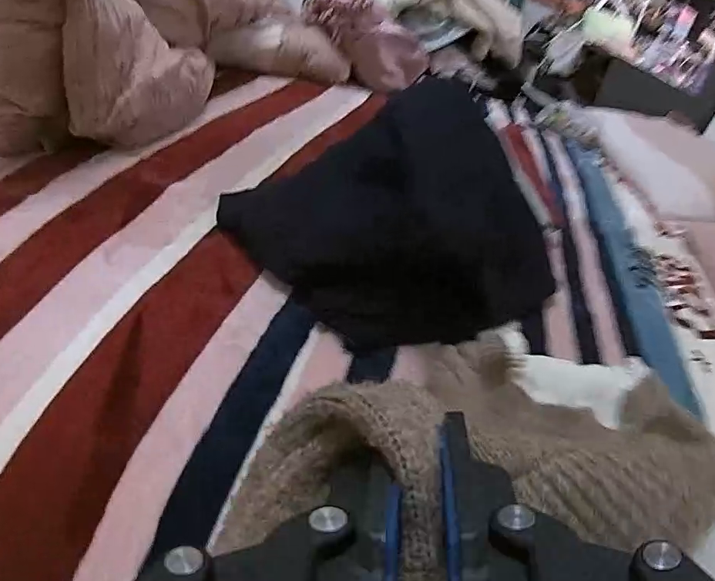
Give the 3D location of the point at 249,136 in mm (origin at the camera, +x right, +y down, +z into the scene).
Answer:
(-157, -216, 635)

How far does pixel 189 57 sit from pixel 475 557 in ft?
2.271

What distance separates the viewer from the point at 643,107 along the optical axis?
1244 millimetres

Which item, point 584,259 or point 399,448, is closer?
point 399,448

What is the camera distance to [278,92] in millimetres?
829

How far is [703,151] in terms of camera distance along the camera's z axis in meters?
0.950

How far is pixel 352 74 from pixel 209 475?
92.6cm

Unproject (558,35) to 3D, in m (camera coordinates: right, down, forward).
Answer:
(0.868, -1.174, 1.779)

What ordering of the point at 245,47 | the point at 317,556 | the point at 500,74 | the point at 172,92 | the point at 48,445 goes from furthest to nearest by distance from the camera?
the point at 500,74, the point at 245,47, the point at 172,92, the point at 48,445, the point at 317,556

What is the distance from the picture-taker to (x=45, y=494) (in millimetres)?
208

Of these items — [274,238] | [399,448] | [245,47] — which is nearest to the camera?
[399,448]

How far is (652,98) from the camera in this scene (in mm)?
1219

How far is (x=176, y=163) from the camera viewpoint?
527mm

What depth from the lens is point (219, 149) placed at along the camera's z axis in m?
0.581

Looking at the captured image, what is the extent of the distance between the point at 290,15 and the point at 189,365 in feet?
2.950

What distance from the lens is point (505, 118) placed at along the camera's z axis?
43.45 inches

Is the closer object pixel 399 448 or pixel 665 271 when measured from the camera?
pixel 399 448

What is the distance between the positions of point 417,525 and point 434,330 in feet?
0.969

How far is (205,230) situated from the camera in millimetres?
438

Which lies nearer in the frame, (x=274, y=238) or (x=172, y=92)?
(x=274, y=238)

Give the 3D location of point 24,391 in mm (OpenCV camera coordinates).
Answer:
(-225, 63, 253)

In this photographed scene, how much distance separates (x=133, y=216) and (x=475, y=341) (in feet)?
1.129

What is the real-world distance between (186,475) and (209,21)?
70.1cm
